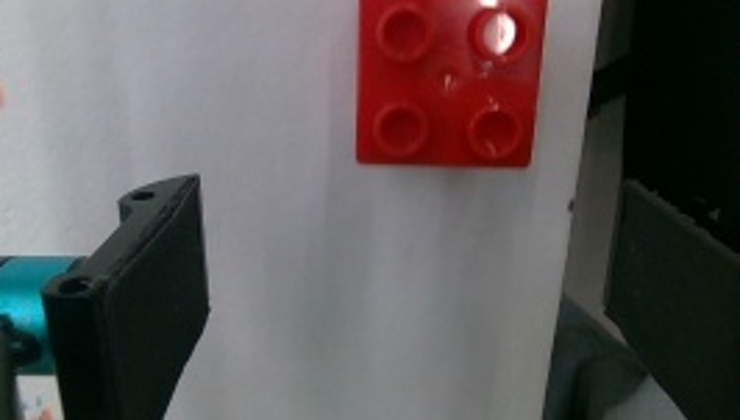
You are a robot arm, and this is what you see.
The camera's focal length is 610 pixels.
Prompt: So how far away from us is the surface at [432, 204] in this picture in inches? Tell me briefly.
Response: Relative to the camera, the surface at [432, 204] sits at a depth of 6.0 inches.

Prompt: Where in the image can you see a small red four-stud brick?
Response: [449, 73]

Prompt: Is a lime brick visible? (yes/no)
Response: No.

